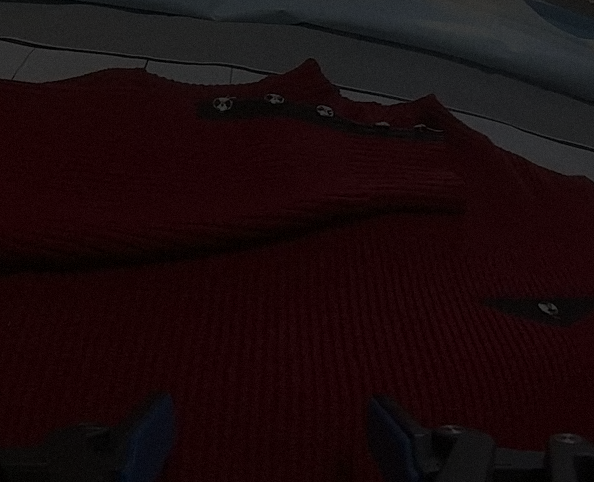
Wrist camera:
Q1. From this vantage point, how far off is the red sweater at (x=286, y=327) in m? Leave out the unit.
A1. 0.228

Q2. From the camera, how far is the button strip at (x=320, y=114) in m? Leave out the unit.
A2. 0.357

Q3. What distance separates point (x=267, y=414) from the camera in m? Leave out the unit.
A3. 0.191

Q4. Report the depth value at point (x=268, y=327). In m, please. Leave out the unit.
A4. 0.228

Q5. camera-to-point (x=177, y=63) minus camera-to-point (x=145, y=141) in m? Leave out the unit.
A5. 0.121

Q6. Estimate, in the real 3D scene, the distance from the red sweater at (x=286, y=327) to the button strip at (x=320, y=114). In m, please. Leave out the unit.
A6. 0.179

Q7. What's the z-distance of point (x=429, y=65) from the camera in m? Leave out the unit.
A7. 0.529

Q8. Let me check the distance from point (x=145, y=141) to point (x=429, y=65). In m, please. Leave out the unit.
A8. 0.348

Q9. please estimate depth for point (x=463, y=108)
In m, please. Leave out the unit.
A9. 0.477

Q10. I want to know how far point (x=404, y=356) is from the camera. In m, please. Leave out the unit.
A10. 0.219

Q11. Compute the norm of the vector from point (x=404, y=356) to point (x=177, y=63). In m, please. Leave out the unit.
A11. 0.313

